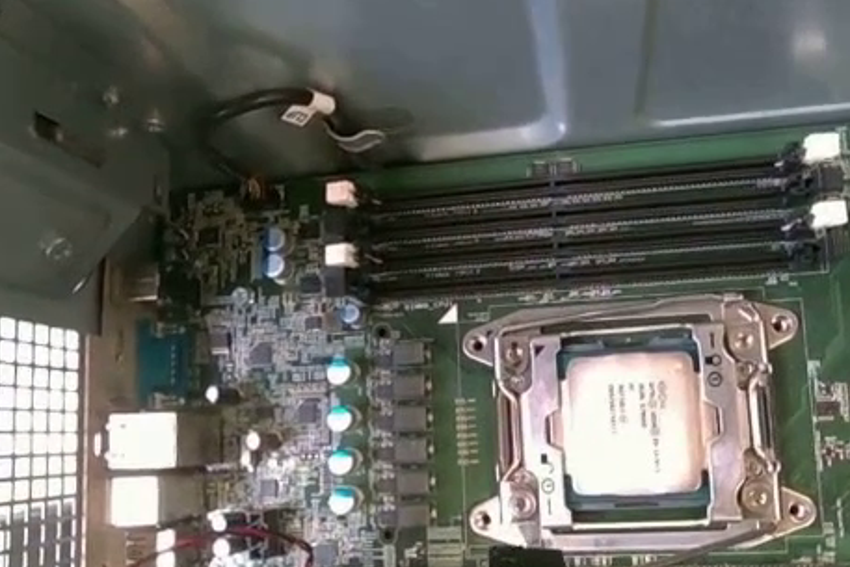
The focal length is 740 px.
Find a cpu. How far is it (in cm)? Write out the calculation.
Pixel: (635, 422)
Edges: (629, 351), (636, 494)
Apparent span = sqrt((636 - 629)^2 + (494 - 351)^2) = 143 px
True span ≈ 4.3 cm
Distance from the camera = focal length * true span / apparent span = 740 * 4.3 / 143 = 22.3 cm
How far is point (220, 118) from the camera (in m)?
0.20
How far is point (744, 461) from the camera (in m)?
0.21
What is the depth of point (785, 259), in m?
0.22
